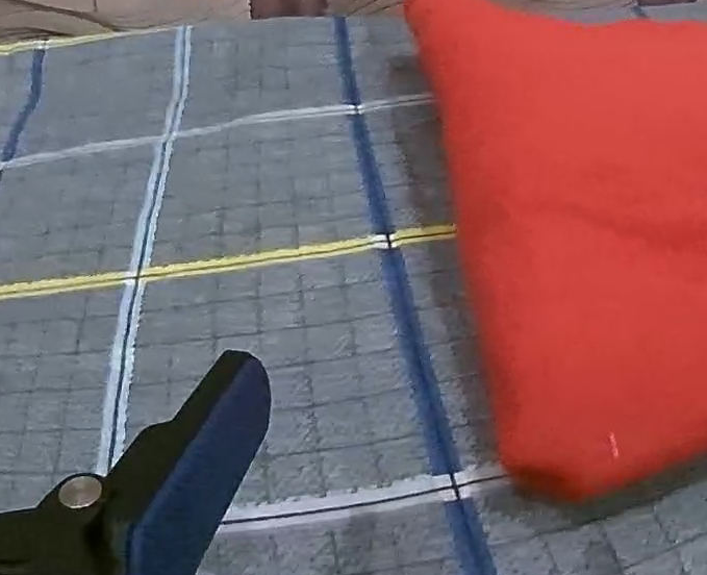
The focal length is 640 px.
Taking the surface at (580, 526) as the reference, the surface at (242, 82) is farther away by 7.8 inches.
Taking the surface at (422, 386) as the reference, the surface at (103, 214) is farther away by 3.2 inches.
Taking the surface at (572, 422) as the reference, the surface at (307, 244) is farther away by 4.2 inches.
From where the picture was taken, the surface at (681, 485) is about 6.4 inches away.
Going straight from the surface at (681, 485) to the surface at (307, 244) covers 6.6 inches.
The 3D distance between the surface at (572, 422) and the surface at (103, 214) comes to 8.9 inches.
